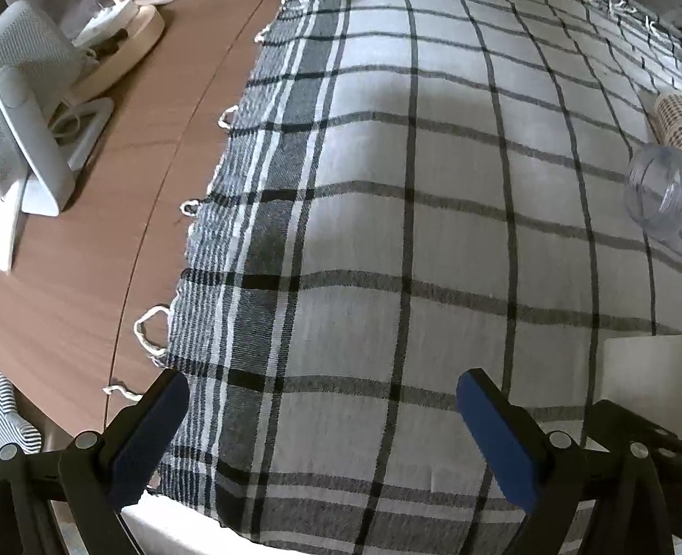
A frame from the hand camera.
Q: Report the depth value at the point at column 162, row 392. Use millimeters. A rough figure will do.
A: The camera sees the point at column 162, row 392 at a depth of 83 millimetres.
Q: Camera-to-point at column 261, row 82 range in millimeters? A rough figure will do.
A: From where the picture was taken, the point at column 261, row 82 is about 218 millimetres away.
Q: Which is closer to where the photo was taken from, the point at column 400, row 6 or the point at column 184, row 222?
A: Of the point at column 400, row 6 and the point at column 184, row 222, the camera is closer to the point at column 184, row 222.
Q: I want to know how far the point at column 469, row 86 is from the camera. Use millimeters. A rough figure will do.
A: In camera coordinates, the point at column 469, row 86 has a depth of 195 millimetres.
